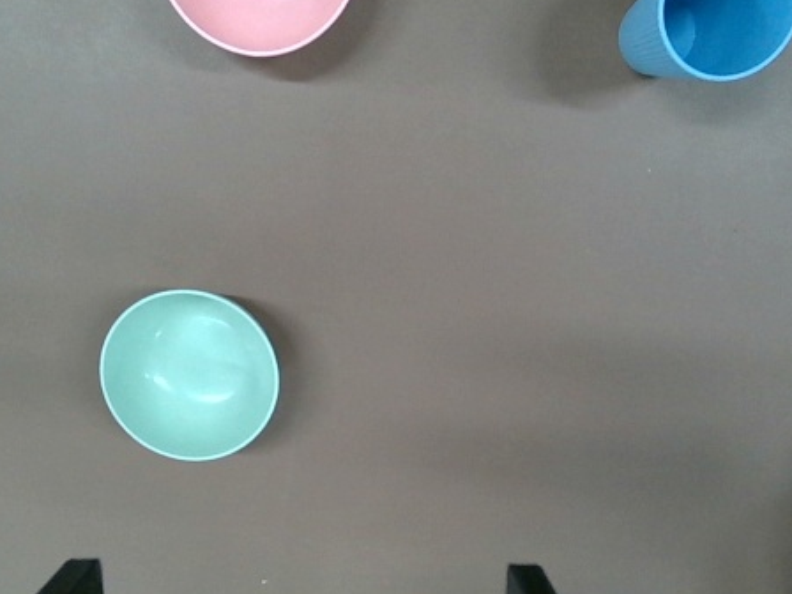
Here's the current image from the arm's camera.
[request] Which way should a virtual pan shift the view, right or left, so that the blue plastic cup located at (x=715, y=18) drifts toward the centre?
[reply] right
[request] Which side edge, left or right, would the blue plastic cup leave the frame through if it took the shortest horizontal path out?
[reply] right
